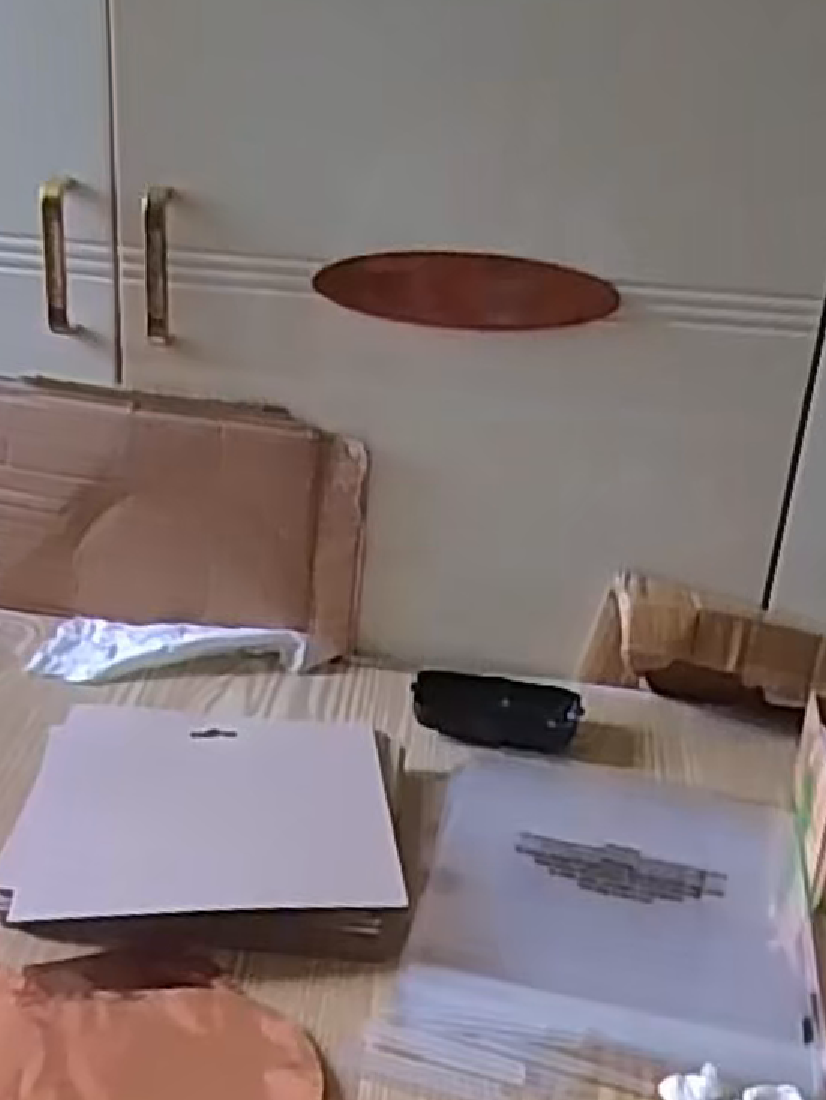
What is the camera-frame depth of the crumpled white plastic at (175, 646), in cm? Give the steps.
Edge pixels: (35, 651), (312, 651)
Actual size across the line of sight: about 19.2 cm
Apparent size = 312 - 35 = 277 px
Focal length: about 1190 px
Distance = focal length * actual size / apparent size = 1190 * 19.2 / 277 = 82.5 cm
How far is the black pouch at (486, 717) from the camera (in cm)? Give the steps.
Edge pixels: (411, 701), (581, 721)
Actual size across the line of sight: about 11.3 cm
Apparent size = sqrt((581 - 411)^2 + (721 - 701)^2) = 171 px
Distance = focal length * actual size / apparent size = 1190 * 11.3 / 171 = 78.6 cm
